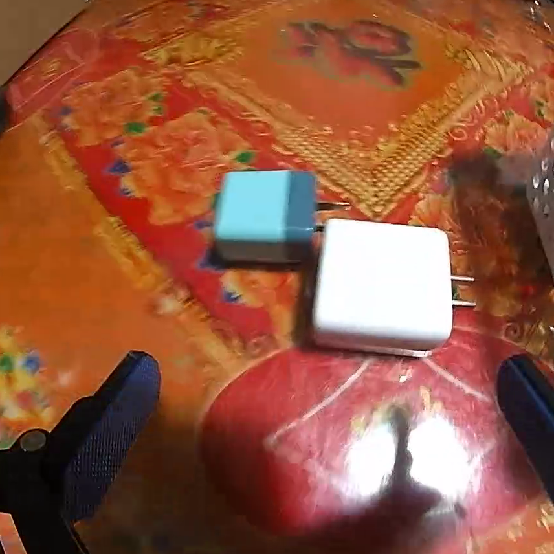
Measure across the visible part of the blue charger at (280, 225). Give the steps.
True span ≈ 4.9 cm
Opposite edges: (280, 170), (280, 262)
Span in pixels = 262 − 170 = 92 px
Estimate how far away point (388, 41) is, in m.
0.364
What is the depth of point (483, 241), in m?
0.236
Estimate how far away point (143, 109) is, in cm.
28.1
